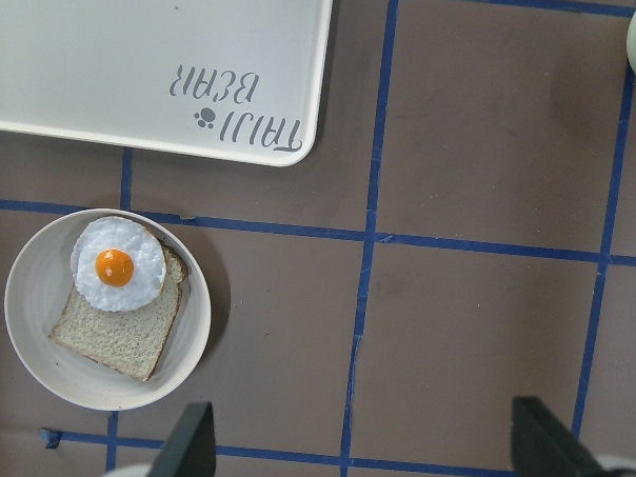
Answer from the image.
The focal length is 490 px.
**Give the 3D distance separating the point at (343, 334) and the point at (116, 159). Round it.**
Around 29 cm

**Tell me how far into the scene the point at (343, 334) sits, measured from the camera. Round it.**
Around 50 cm

**Give the depth of the point at (125, 237) relative to the camera. Round it.**
Around 46 cm

**Could you work out the distance between the point at (482, 102) and the point at (507, 82)? Round it.**
Around 3 cm

**How far back from the lens is the point at (332, 357)? Round it.**
Around 50 cm

**How far from the camera would you say the point at (507, 82) is? Round it.**
Around 47 cm

